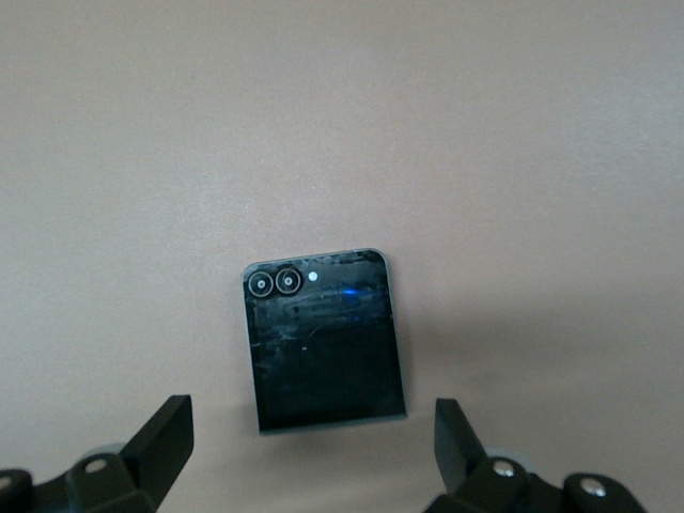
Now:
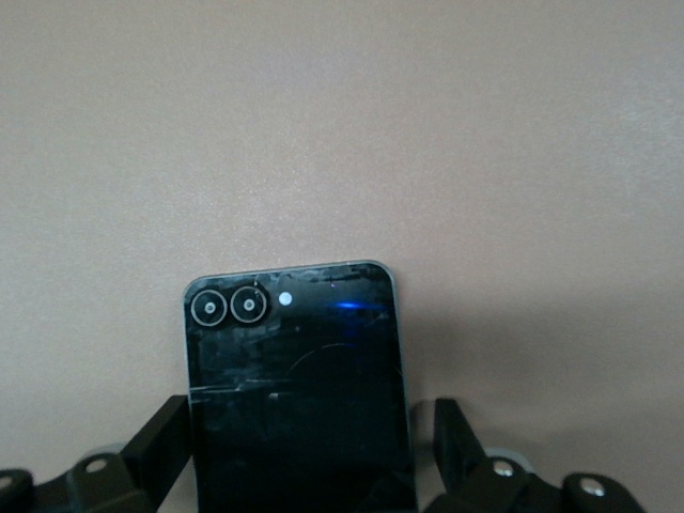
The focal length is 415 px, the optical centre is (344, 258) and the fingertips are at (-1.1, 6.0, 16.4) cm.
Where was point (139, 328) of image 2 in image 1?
[206, 302]
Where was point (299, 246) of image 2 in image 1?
[319, 240]
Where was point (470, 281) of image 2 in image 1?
[458, 272]
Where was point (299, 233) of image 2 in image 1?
[318, 231]
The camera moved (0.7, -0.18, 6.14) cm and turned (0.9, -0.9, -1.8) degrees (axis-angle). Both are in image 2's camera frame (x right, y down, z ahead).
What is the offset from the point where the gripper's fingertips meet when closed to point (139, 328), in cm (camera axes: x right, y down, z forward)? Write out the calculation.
Same point in image 1: (206, 302)
Lens distortion: small
With the camera's turn undone = (206, 302) rotated by (-0.9, 0.9, 1.8) degrees = (212, 304)
Parallax in x = 212 - 139 = 73 px
Pixels from centre = 212 - 344 = -132 px
Depth = (focal length · move right - pixels from centre · move ahead) / parallax = (415 · 0.7 - (-132) · 6.14) / 73 = (290.5 - (-810.48)) / 73 = 1100.98 / 73 = 15.1 cm
Right of the camera = (x - centre x) · depth / focal length = (139 - 344) · 15.1 / 415 = -7.5 cm
Down from the camera = (y - centre y) · depth / focal length = (328 - 258) · 15.1 / 415 = 2.5 cm
Offset = (right, down, depth) - fingertips = (-7.5, 2.5, 15.1) - (-1.1, 6.0, 16.4) = (-6.4, -3.5, -1.3) cm
Between the fingers? no
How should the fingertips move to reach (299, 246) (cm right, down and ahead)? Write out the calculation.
Same point in image 1: (319, 240)
Lens distortion: small
With the camera's turn undone = (319, 240) rotated by (-0.9, 0.9, 1.8) degrees = (326, 246)
Parallax in x = 326 - 299 = 27 px
Pixels from centre = 326 - 344 = -18 px
Depth = (focal length · move right - pixels from centre · move ahead) / parallax = (415 · 0.7 - (-18) · 6.14) / 27 = (290.5 - (-110.52)) / 27 = 401.02 / 27 = 14.9 cm
Right of the camera = (x - centre x) · depth / focal length = (299 - 344) · 14.9 / 415 = -1.6 cm
Down from the camera = (y - centre y) · depth / focal length = (246 - 258) · 14.9 / 415 = -0.4 cm
Offset = (right, down, depth) - fingertips = (-1.6, -0.4, 14.9) - (-1.1, 6.0, 16.4) = (-0.5, -6.4, -1.5) cm
Between the fingers? no
